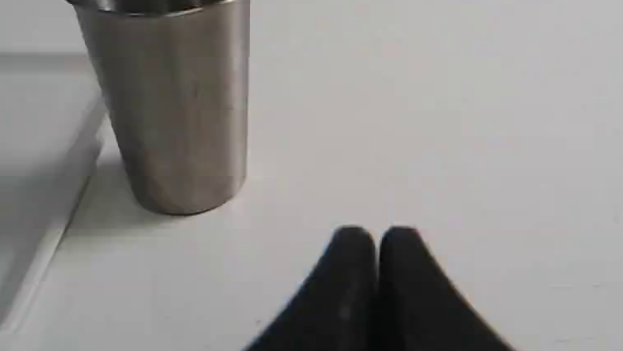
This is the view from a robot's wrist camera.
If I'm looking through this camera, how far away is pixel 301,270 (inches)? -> about 14.0 inches
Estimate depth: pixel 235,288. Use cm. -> about 34.7 centimetres
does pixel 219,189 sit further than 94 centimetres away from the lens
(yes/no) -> no
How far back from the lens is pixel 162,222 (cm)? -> about 38.4 centimetres
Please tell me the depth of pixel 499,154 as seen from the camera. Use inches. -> about 17.0 inches
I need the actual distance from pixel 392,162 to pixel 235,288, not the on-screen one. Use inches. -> about 5.0 inches
